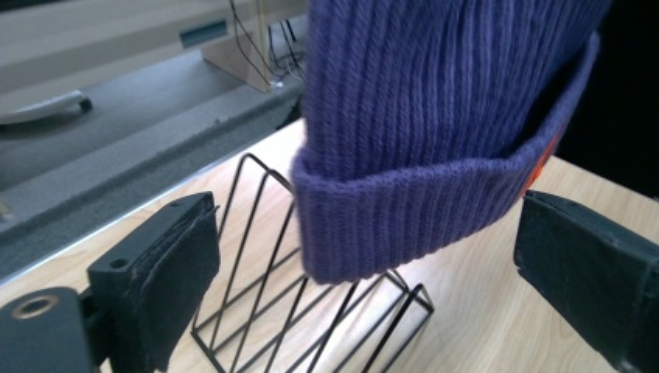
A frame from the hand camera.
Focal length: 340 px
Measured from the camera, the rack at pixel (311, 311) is 35.0 cm away.
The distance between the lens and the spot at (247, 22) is 153.8 cm.
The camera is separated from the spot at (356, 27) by 7.9 cm.
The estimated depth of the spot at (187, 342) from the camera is 32.3 cm.
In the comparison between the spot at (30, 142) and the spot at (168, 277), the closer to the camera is the spot at (168, 277).
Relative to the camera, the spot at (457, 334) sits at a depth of 33.7 cm.
